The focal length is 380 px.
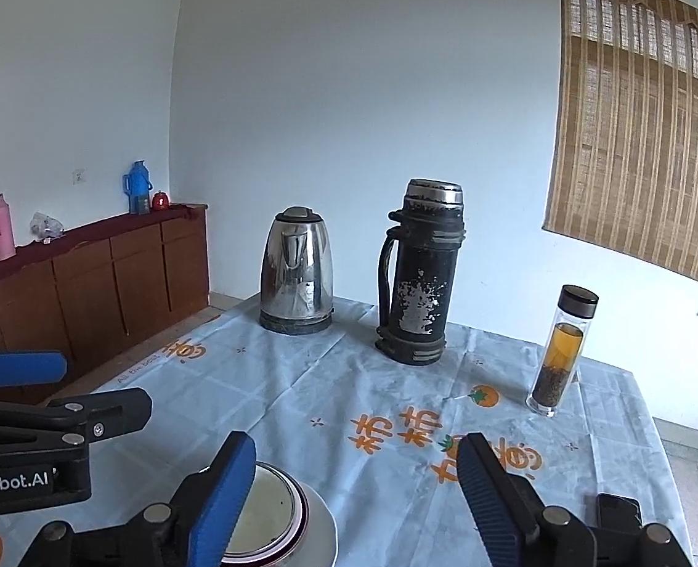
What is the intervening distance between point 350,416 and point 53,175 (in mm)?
2434

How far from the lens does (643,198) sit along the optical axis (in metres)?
1.418

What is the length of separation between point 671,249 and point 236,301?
279.5 cm

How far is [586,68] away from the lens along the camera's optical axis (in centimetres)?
136.7

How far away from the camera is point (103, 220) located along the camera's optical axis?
221.5 centimetres

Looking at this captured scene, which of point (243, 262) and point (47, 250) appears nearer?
point (47, 250)

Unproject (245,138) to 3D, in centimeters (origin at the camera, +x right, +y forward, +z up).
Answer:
(-66.6, 228.6, 96.3)

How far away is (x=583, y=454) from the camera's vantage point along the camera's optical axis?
45.9 centimetres

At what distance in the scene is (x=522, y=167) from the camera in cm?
166.0

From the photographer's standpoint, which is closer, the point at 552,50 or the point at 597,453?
the point at 597,453

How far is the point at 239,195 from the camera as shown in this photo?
2.430 m

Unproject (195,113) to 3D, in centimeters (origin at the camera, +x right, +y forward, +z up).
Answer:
(-109.7, 239.9, 127.3)

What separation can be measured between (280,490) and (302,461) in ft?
0.439

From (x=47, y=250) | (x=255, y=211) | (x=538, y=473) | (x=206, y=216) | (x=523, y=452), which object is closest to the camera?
(x=538, y=473)

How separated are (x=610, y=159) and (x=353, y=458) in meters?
1.830

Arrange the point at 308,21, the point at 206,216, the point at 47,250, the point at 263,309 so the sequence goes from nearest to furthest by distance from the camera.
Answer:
the point at 263,309 < the point at 47,250 < the point at 308,21 < the point at 206,216

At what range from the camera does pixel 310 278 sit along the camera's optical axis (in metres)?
0.767

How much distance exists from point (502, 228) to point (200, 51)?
7.799 feet

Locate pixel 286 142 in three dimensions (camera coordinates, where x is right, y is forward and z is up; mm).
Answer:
(-377, 2172, 868)

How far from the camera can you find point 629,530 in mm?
305

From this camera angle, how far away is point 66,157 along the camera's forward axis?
72.61 inches

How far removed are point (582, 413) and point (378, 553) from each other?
1.524 feet
